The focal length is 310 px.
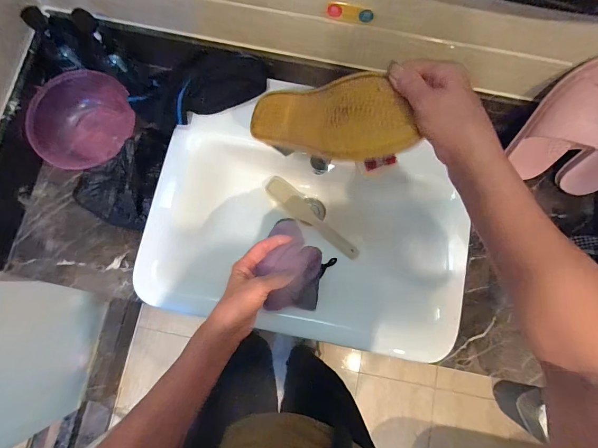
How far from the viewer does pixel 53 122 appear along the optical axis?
0.554 meters

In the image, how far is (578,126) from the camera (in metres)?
0.473

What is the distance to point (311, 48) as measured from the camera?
1.676 feet

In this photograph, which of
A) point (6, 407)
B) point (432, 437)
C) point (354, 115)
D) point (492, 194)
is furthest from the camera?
point (432, 437)

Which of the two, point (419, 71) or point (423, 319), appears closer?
point (419, 71)

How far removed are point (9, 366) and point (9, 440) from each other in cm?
22.2

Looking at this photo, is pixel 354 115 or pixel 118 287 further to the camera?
pixel 118 287

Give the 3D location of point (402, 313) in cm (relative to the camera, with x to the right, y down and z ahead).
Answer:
(17.5, 15.2, 53.2)

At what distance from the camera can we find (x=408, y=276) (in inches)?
21.40

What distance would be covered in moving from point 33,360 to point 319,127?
95.5 centimetres

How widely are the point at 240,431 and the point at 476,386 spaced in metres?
0.997

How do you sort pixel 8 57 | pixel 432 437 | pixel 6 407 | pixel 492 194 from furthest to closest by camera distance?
pixel 432 437 → pixel 6 407 → pixel 8 57 → pixel 492 194

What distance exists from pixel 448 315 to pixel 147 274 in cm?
48.1

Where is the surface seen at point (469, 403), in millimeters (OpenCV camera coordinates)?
(577, 606, 1059)

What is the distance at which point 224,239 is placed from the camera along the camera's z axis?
586 mm

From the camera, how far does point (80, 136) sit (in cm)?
57.7

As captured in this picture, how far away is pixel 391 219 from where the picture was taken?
0.578 metres

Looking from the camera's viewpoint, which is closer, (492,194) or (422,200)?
(492,194)

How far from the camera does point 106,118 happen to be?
23.35 inches

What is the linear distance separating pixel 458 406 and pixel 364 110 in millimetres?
1147

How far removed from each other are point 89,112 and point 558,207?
90.2cm

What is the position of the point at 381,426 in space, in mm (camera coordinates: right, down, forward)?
(267, 656, 1017)

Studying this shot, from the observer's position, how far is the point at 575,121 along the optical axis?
0.473 metres
